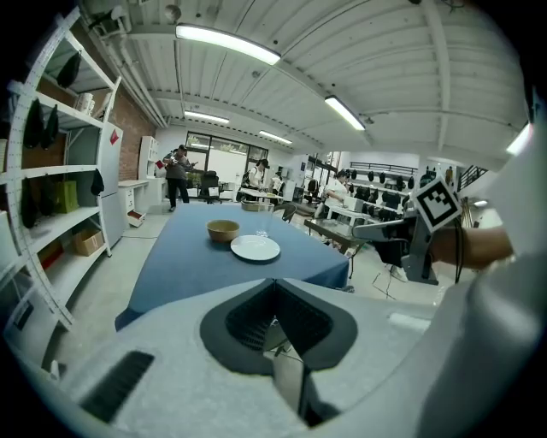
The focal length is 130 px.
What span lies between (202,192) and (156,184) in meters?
1.279

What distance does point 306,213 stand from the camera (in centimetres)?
501.4

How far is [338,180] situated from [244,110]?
299.3 cm

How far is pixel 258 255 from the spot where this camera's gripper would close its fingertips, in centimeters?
25.8

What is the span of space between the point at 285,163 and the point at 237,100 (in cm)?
367.9

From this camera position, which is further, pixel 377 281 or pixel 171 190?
pixel 171 190

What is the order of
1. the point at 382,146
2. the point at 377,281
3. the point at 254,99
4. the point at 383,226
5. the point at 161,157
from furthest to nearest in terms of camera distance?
the point at 161,157
the point at 382,146
the point at 254,99
the point at 377,281
the point at 383,226

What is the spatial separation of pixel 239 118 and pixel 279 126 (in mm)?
1281

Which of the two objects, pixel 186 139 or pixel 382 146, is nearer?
pixel 382 146

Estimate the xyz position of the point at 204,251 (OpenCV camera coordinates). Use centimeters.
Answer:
(-19.5, 9.8, 33.3)

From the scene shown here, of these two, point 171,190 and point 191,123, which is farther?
point 191,123

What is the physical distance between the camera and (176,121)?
10.592 feet

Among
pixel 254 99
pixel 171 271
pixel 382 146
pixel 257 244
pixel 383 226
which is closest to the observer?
pixel 383 226

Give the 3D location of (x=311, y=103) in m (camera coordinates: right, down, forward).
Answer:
(0.810, -2.447, 2.200)

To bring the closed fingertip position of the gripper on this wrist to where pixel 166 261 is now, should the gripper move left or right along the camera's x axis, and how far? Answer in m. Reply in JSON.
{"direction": "left", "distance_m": 0.265}

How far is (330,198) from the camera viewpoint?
8.692 feet

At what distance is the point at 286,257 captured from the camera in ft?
1.258

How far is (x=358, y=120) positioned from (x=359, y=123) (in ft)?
0.249

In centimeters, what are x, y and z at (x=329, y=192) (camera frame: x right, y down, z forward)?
(117.2, -49.9, 258.3)

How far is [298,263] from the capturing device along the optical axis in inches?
14.05

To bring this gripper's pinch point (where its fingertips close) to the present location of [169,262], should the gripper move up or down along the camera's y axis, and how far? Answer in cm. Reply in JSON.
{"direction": "down", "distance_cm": 5.5}

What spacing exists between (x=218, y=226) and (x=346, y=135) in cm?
445.5

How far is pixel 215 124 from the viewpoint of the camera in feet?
13.000

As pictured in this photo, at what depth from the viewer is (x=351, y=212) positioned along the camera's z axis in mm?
2157

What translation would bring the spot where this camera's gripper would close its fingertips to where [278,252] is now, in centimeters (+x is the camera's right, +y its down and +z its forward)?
(0.5, 5.6, 27.2)

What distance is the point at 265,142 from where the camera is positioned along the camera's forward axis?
16.911 ft

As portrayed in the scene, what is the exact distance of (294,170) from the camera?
6.021 meters
